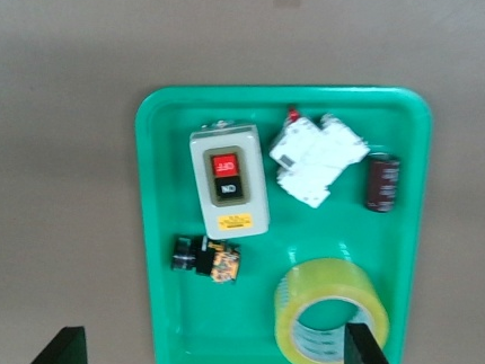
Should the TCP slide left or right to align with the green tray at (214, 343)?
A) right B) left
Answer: B
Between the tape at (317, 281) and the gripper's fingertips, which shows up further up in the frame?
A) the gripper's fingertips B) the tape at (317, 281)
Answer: B
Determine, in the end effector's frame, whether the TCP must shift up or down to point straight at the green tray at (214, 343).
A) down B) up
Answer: A
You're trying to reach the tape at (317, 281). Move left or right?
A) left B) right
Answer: B
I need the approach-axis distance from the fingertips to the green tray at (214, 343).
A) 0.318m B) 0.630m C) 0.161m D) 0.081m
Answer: A
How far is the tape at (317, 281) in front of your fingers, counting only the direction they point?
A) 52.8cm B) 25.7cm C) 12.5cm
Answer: B
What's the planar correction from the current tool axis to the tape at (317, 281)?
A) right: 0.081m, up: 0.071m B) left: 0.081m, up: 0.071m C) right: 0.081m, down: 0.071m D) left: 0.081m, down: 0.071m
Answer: C
